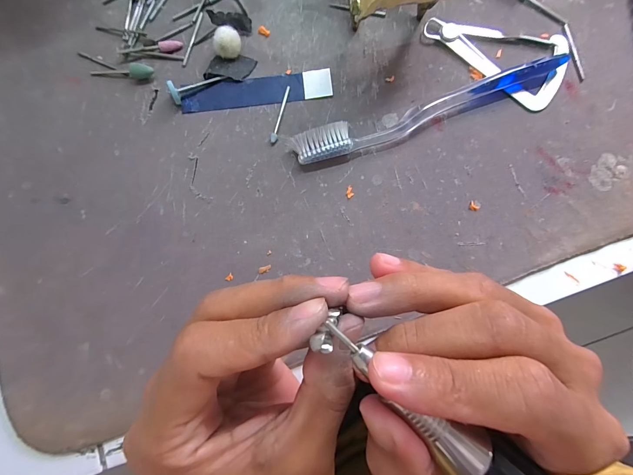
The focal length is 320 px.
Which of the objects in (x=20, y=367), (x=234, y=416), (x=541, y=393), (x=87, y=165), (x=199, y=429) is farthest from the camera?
(x=87, y=165)

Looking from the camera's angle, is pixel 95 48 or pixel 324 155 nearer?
pixel 324 155

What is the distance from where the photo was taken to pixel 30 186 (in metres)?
0.207

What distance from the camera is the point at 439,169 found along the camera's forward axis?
0.206 metres

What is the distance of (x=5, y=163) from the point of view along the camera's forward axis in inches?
8.19

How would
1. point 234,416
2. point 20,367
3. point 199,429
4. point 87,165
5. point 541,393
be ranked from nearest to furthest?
point 541,393, point 199,429, point 234,416, point 20,367, point 87,165

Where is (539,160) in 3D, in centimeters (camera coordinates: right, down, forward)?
(14.6, -5.0, 20.6)

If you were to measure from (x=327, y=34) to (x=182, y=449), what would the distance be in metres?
0.254

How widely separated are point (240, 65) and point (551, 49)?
0.217m

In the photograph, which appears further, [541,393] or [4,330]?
[4,330]

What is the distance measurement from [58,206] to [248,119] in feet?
0.445

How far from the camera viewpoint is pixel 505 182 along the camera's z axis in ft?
0.670

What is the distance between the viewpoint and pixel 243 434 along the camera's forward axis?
0.117 metres

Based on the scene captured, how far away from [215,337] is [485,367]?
0.081 meters

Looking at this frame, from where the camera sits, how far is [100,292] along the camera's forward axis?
0.635 ft

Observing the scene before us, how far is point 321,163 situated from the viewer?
20.8 cm

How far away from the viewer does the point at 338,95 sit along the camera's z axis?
0.217 m

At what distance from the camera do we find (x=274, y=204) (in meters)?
0.203

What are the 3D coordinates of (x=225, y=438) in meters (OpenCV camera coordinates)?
(-0.033, 0.072, 0.113)

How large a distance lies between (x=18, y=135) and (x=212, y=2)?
0.164 metres

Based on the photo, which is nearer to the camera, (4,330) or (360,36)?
(4,330)

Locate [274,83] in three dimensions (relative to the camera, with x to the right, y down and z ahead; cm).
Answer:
(-2.9, -10.7, 21.9)

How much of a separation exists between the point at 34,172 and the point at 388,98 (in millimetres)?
242
